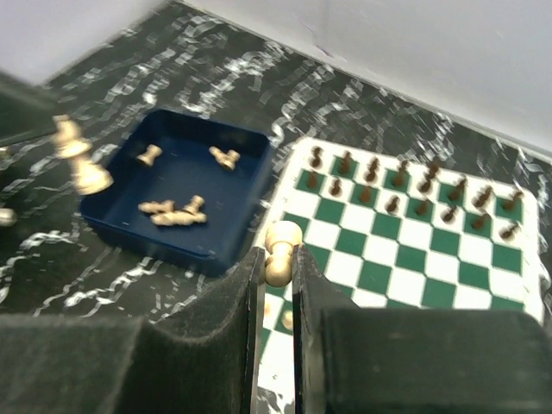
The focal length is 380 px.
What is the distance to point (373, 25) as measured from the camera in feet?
1.855

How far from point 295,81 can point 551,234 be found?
435 mm

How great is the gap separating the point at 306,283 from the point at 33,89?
0.181 meters

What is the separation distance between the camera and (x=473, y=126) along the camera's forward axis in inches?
21.79

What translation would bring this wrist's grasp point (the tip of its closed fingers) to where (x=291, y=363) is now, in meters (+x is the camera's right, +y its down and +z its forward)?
(0.015, 0.143, 0.236)

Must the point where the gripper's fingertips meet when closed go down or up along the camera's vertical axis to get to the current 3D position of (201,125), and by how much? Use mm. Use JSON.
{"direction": "up", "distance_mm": 130}

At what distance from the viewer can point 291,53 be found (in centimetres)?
66.4

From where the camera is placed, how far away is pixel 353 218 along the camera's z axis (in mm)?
474

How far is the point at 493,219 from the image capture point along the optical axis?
46.2 centimetres

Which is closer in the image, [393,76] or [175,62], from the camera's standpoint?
[393,76]

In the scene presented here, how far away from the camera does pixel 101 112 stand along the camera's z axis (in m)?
0.602

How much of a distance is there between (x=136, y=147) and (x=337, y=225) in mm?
290

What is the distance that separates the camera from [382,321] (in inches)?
1.28

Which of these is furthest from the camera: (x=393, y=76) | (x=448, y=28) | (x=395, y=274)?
(x=393, y=76)

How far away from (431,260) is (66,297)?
16.88 inches

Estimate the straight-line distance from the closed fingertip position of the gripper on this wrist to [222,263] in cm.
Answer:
28.1

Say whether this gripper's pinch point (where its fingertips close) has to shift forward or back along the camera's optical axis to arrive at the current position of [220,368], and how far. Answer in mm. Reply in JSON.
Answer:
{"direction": "back", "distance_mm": 90}

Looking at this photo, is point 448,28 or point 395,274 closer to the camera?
point 395,274

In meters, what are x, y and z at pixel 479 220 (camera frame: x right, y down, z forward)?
(0.254, 0.017, 0.448)

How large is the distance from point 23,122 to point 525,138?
60.3 centimetres

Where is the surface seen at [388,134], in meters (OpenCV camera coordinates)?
(0.169, -0.109, 0.551)

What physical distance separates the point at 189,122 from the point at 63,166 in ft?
0.637

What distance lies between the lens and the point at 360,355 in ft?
0.101

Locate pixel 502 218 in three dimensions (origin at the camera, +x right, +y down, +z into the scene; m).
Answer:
(0.292, 0.015, 0.462)

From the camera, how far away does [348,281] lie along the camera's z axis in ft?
1.406

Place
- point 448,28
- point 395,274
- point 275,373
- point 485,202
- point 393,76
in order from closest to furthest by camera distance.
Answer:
point 275,373
point 395,274
point 485,202
point 448,28
point 393,76

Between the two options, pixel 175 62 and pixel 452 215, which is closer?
pixel 452 215
